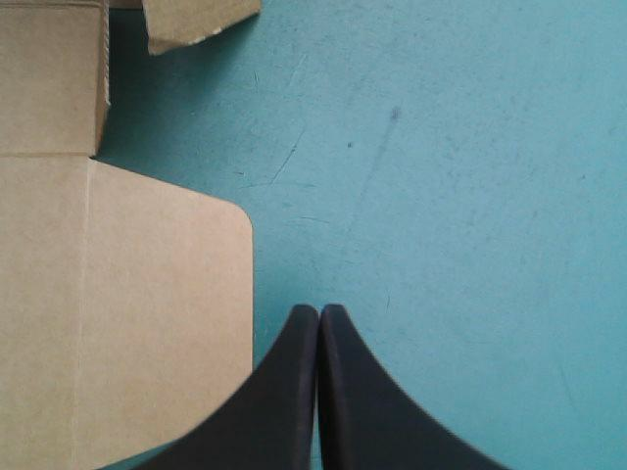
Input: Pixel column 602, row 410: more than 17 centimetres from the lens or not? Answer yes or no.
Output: Yes
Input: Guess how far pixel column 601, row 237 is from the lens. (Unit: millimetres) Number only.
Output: 319
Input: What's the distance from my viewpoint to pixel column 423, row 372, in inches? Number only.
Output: 11.7
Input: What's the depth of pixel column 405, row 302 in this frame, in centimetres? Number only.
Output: 30.3
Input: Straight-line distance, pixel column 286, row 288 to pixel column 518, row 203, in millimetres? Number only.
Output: 161
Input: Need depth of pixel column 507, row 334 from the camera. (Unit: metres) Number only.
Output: 0.305
